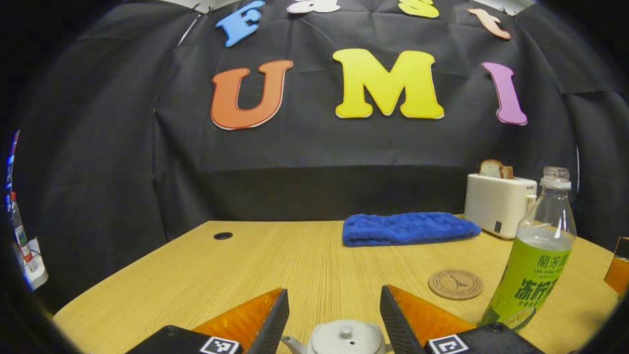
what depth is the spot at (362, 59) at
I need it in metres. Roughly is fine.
0.59 metres

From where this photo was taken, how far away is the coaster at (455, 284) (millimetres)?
219 millimetres

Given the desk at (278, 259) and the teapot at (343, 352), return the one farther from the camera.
The desk

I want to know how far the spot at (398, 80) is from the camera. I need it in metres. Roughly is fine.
0.57 metres

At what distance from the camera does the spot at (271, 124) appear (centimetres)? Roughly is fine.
64 centimetres

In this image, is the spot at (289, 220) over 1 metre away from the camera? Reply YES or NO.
NO

